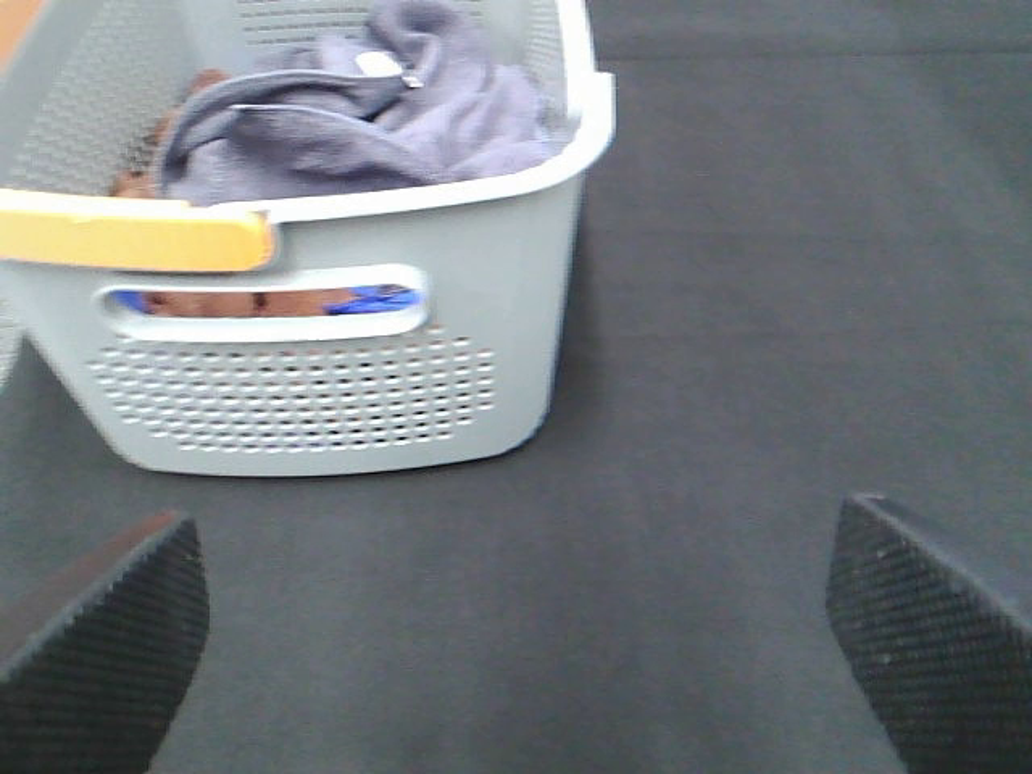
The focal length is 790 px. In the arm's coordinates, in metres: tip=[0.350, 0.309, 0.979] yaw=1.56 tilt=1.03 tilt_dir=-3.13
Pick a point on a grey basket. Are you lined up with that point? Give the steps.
Grey basket: pixel (324, 389)
Going straight down, the gripper lands: below the picture
Offset right in the picture ~ -0.083 m
Offset up in the picture ~ 0.150 m
Picture right, in the arm's axes = (cos(yaw), sin(yaw)) = (cos(1.56), sin(1.56)) = (0.011, 1.000)
Picture up, in the arm's axes = (-sin(yaw), cos(yaw)) = (-1.000, 0.011)
Move = offset right * picture right + offset up * picture up = -0.083 * (0.011, 1.000) + 0.150 * (-1.000, 0.011) = (-0.151, -0.081) m
New position = tip + move = (0.350, 0.309) + (-0.151, -0.081) = (0.199, 0.228) m
Distance to move = sqrt((-0.151)**2 + (-0.081)**2) = 0.171 m
Lined up (within 0.02 m)? 0.171 >= 0.02, so no
